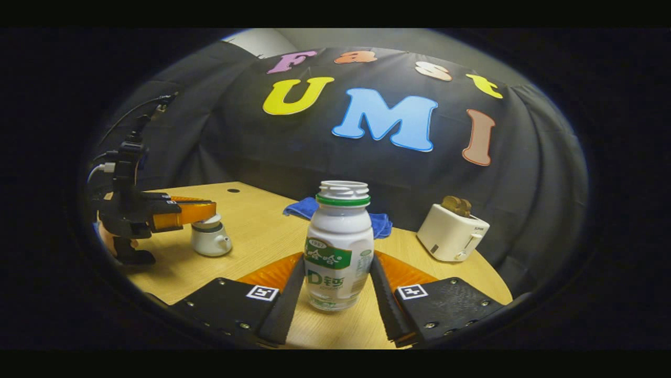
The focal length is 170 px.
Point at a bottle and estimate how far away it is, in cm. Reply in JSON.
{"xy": [338, 240], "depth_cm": 11.4}
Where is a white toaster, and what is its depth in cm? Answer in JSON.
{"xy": [451, 234], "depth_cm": 32.4}
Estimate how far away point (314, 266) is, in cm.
12.7
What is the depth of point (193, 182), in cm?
78.7
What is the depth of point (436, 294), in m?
0.067
